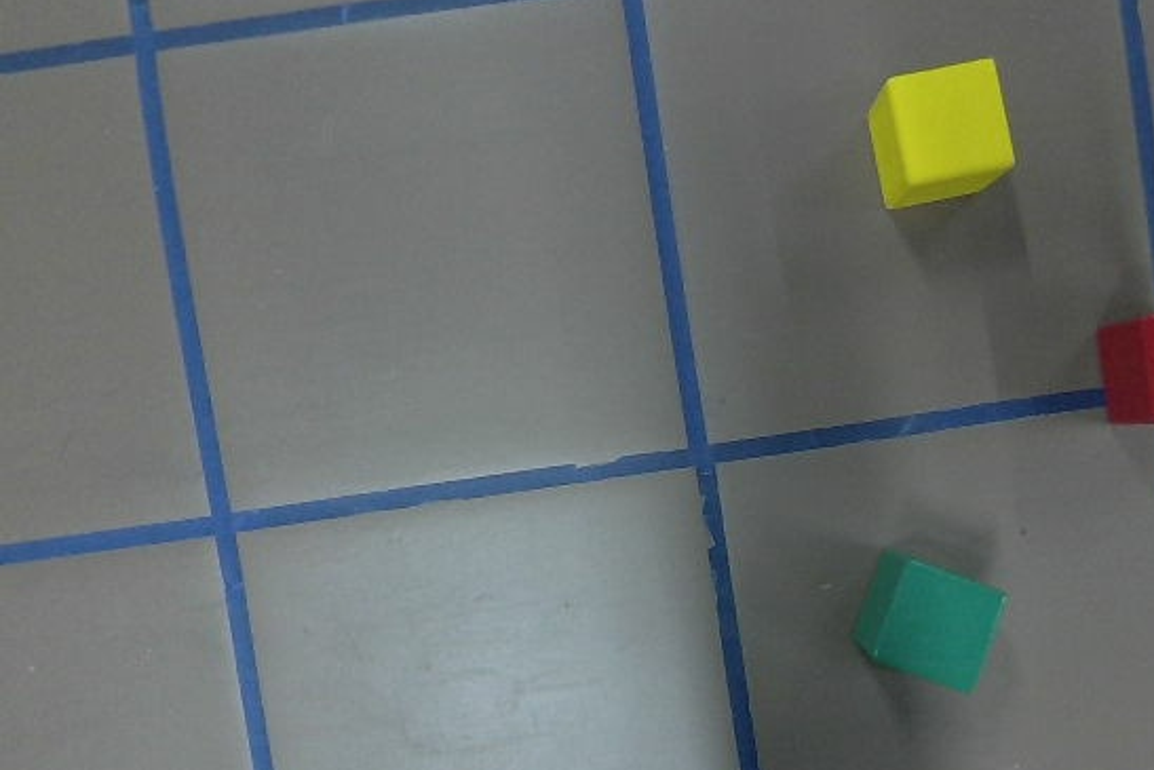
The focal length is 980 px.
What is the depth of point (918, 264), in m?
0.488
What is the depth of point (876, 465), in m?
0.491
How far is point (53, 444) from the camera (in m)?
0.483
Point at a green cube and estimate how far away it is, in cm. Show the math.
Pixel: (931, 621)
Edges: (911, 671), (946, 571)
Size in pixels = sqrt((946 - 911)^2 + (671 - 571)^2) = 106 px
True size ≈ 4.8 cm
Distance from the camera = focal length * true size / size in pixels = 980 * 4.8 / 106 = 44.4 cm
